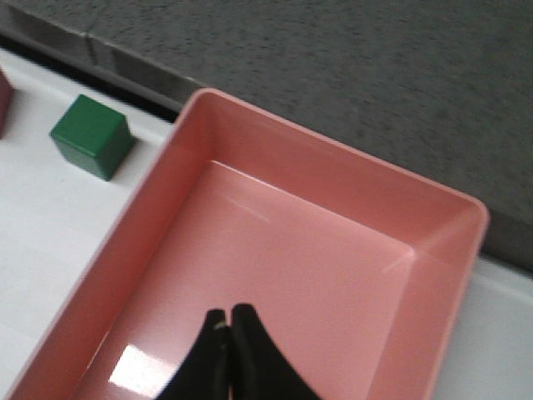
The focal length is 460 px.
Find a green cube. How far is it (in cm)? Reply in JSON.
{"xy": [93, 137], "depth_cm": 40.2}
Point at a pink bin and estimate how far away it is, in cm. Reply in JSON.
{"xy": [349, 250], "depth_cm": 42.3}
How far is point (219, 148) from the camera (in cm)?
41.7
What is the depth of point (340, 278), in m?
0.41
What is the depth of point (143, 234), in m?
0.38
